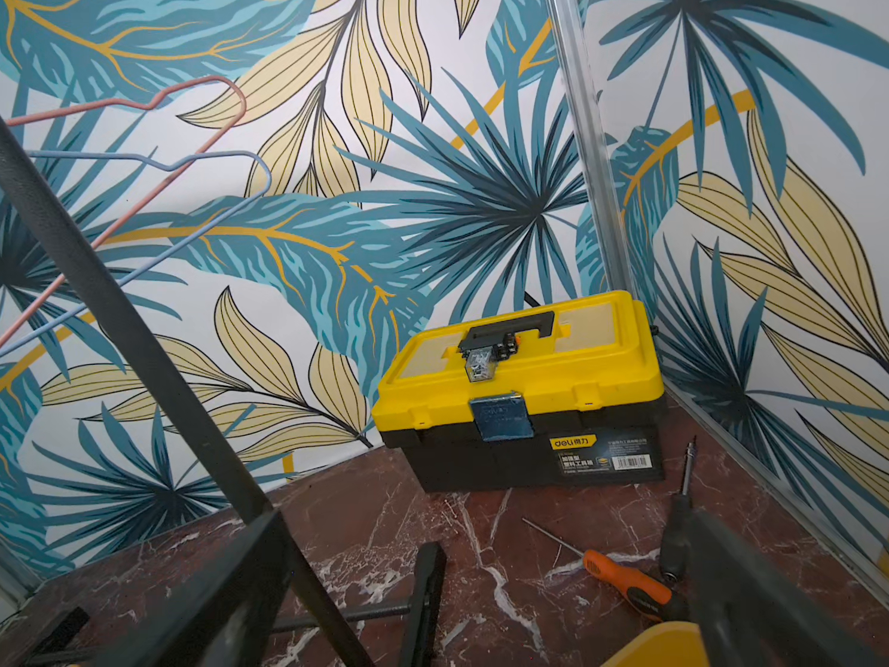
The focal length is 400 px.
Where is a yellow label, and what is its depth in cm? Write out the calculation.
Pixel: (570, 442)
Endpoints: (551, 444), (596, 440)
Apparent size = sqrt((596 - 551)**2 + (444 - 440)**2) = 45 px
True size ~ 5.3 cm
Distance from the camera = focal length * true size / apparent size = 400 * 5.3 / 45 = 47.1 cm
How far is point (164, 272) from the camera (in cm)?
63.4
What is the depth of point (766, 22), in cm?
29.7
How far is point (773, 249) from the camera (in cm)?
36.7
